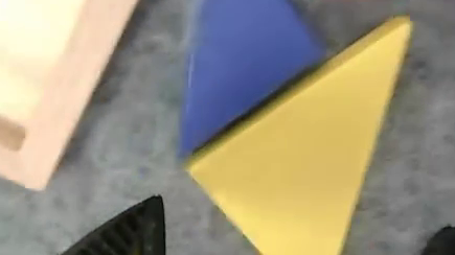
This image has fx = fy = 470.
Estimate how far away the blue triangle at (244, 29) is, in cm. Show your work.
Real span ~ 3.0 cm
Endpoints: (197, 25), (314, 35)
Span in pixels = sqrt((314 - 197)**2 + (35 - 25)**2) = 117 px
Distance from the camera = focal length * real span / span in pixels = 470 * 3.0 / 117 = 12.1 cm
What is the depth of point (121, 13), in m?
0.12
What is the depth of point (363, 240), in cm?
15.2
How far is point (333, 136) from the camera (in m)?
0.12
